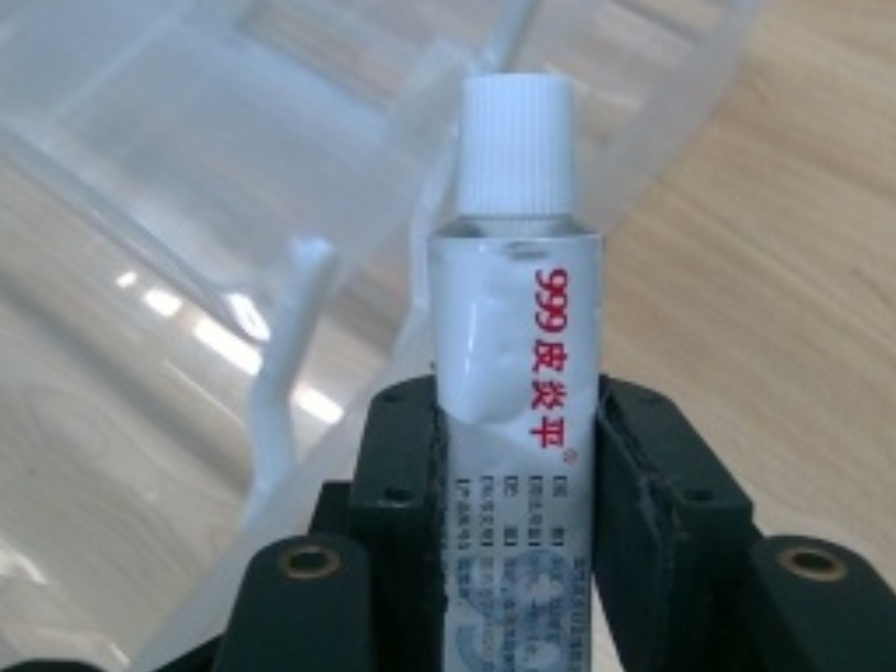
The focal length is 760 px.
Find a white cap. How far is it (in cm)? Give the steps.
Pixel: (516, 180)
Endpoints: (516, 75), (516, 215)
Size in pixels = 215 - 75 = 140 px
Physical size ≈ 1.6 cm
Depth = focal length × physical size / size in pixels = 760 × 1.6 / 140 = 8.7 cm
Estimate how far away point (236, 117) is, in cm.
34.2
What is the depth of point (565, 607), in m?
0.092
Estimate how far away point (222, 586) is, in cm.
26.0
